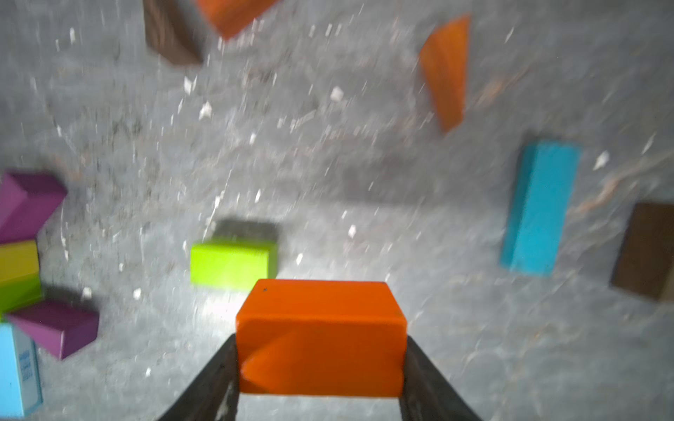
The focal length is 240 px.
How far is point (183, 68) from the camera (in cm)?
19.9
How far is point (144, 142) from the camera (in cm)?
20.7
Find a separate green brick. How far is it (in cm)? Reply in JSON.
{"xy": [228, 264], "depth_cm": 17.9}
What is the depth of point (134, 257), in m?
0.216
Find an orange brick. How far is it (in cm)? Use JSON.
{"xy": [321, 334], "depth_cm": 8.6}
